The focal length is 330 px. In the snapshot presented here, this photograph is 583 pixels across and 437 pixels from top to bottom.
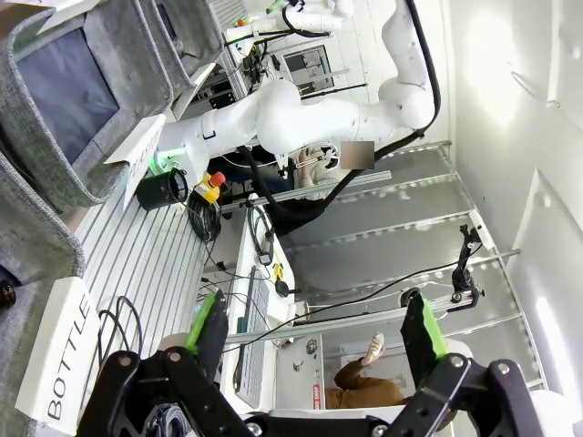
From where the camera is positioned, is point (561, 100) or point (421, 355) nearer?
point (421, 355)

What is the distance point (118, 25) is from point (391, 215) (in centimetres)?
314.8

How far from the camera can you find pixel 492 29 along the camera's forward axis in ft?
6.400

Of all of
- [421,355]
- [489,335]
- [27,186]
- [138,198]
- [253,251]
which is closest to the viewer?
[421,355]

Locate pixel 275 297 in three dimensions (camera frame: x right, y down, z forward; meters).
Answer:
(-0.064, 0.287, 1.260)

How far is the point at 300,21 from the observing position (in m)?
1.525

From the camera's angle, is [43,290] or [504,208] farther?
[504,208]

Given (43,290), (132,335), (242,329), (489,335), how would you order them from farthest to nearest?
(489,335), (242,329), (132,335), (43,290)

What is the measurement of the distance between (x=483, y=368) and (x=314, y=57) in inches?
107.33

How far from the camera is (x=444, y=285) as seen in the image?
2.503 metres

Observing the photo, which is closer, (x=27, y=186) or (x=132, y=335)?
(x=27, y=186)

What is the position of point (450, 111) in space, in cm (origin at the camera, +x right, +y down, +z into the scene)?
(182.9, -129.0, 336.3)

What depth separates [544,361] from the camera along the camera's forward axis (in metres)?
1.894

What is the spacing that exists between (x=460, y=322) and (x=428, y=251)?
0.760 meters

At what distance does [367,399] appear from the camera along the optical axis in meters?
1.476

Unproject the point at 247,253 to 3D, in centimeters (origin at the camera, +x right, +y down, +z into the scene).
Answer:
(-14.6, 9.9, 106.7)

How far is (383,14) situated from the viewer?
2696 millimetres

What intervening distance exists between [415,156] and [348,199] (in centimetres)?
105.0

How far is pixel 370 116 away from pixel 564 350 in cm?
227.7

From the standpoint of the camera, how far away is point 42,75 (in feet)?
1.002

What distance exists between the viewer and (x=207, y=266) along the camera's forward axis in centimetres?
101.0

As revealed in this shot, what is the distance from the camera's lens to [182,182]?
0.782m

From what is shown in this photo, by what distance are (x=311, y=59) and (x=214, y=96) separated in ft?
3.530
